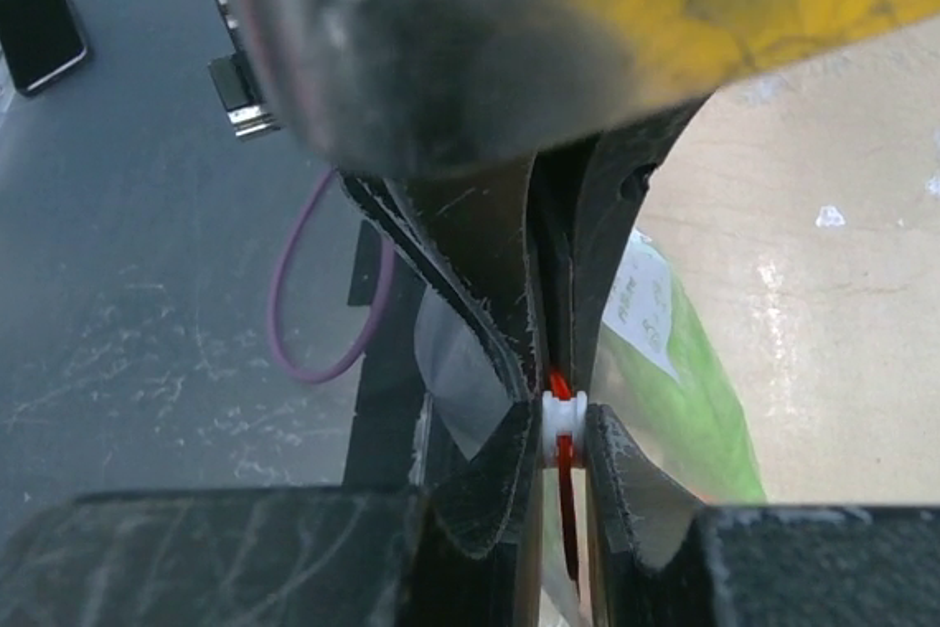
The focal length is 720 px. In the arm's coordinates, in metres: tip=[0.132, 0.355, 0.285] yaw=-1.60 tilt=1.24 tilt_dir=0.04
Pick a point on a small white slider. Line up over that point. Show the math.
Small white slider: at (564, 419)
Where the gripper would land: (565, 416)
Gap right in the picture ≈ 0.000 m
Gap up in the picture ≈ -0.002 m
Picture right, in the arm's axes = (cos(yaw), sin(yaw)) = (cos(-1.60), sin(-1.60)) = (-0.029, -1.000)
Picture up, in the arm's axes = (-sin(yaw), cos(yaw)) = (1.000, -0.029)
Move = gap right × picture right + gap up × picture up = 0.000 × (-0.029, -1.000) + (-0.002) × (1.000, -0.029) = (-0.002, 0.000) m
New position = tip + move = (0.132, 0.355) + (-0.002, 0.000) = (0.130, 0.355) m
Length of the move = √((-0.002)² + 0.000²) = 0.002 m
Lined up before moving (within 0.02 m)? 0.002 < 0.02, so yes
